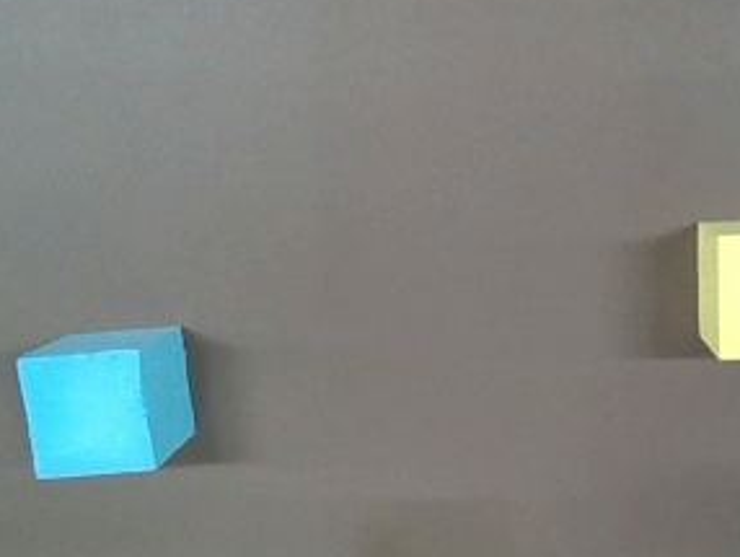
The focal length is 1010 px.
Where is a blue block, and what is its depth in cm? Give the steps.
Pixel: (104, 395)
Edges: (26, 413), (190, 393)
Size in pixels = √((190 − 26)² + (413 − 393)²) = 165 px
True size ≈ 7.9 cm
Depth = focal length × true size / size in pixels = 1010 × 7.9 / 165 = 48.4 cm
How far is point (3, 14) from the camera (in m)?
0.505
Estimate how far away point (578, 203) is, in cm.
51.9
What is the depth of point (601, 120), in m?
0.512
